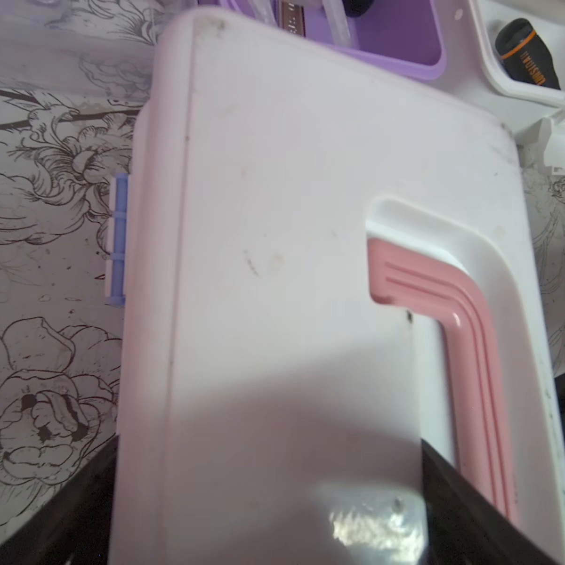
camera to the pink handle at (464, 343) distance pls
=> Approx. 96 millimeters.
How far left or right should I steer the arm to line up with the pink handle at (464, 343)?
=> Right by 58 millimeters.
